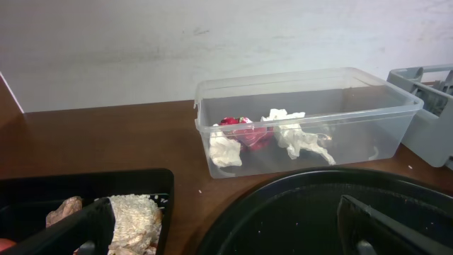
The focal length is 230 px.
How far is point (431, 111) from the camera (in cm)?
34.9
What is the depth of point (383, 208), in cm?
28.5
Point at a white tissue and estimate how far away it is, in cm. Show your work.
Location: (225, 147)
Edge pixels: (209, 149), (240, 148)
Apparent size = √((240 - 209)² + (149 - 148)²) = 31 px
True size ≈ 4.3 cm
Depth = focal length · true size / apparent size = 230 · 4.3 / 31 = 31.9 cm
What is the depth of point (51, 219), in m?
0.273
